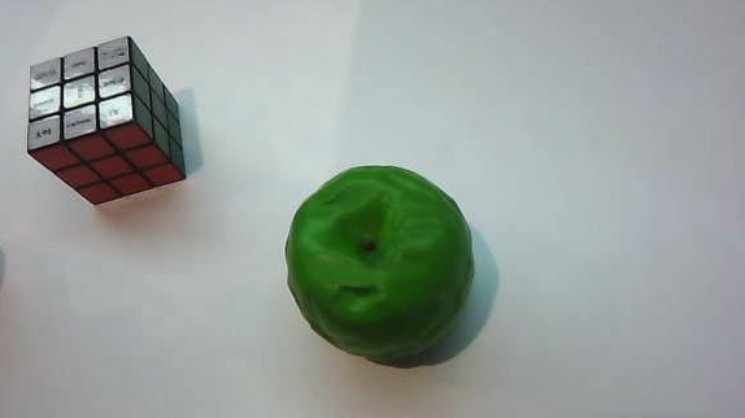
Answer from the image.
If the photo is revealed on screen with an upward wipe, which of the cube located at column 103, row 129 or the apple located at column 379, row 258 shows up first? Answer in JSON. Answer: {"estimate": "the apple"}
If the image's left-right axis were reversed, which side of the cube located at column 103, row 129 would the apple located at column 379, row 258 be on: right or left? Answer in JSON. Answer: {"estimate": "left"}
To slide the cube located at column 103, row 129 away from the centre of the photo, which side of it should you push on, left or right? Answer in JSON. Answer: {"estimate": "right"}
